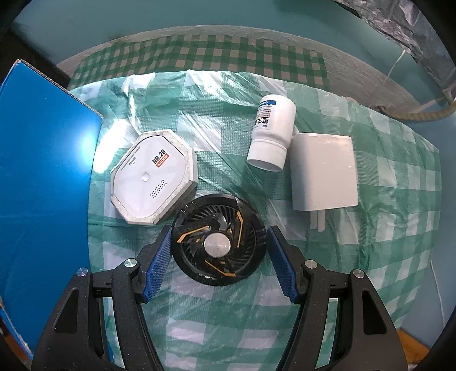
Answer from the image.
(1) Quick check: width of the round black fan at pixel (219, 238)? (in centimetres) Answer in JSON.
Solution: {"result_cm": 5.7}
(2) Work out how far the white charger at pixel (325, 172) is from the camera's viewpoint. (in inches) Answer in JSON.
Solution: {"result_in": 3.8}
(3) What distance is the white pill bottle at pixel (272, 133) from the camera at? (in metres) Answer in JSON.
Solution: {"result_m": 0.102}
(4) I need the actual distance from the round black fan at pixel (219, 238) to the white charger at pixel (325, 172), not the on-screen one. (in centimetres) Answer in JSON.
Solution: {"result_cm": 7.7}
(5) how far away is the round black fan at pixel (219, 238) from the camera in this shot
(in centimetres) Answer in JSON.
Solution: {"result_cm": 9.6}
